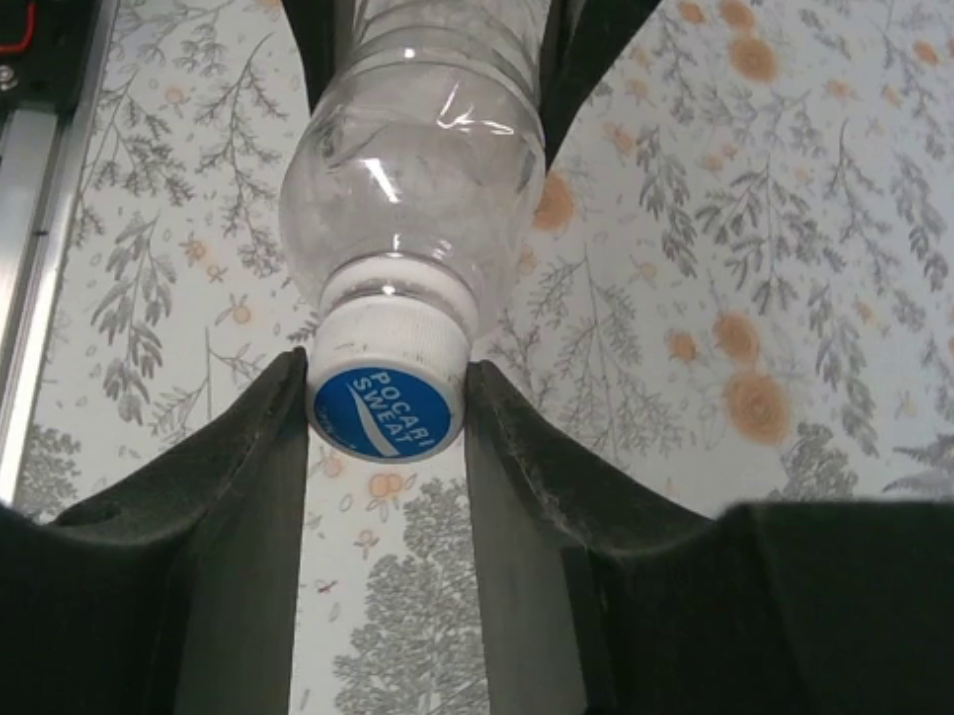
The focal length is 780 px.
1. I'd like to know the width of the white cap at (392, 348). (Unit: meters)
0.028
